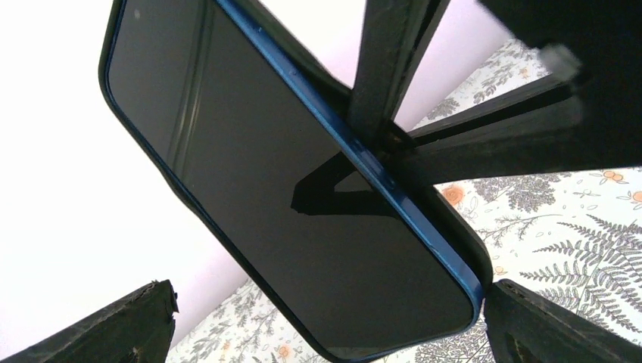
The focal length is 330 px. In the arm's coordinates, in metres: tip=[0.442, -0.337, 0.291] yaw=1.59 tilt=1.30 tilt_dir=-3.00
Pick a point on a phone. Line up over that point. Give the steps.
Phone: at (302, 188)
Going straight down, the gripper lands at: (368, 339)
Offset right in the image ≈ 0.001 m
Offset up in the image ≈ 0.028 m
Image right, in the arm's axes = (cos(yaw), sin(yaw)) = (cos(1.59), sin(1.59)) = (-0.019, 1.000)
Image up, in the arm's axes = (-sin(yaw), cos(yaw)) = (-1.000, -0.019)
Move = offset right × image right + offset up × image up = 0.001 × (-0.019, 1.000) + 0.028 × (-1.000, -0.019) = (-0.028, 0.000) m
Goal = tip + move = (0.442, -0.337) + (-0.028, 0.000) = (0.414, -0.337) m
Length of the move = √((-0.028)² + 0.000²) = 0.028 m
Lined up to begin with (within 0.02 m)? 0.028 ≥ 0.02, so no
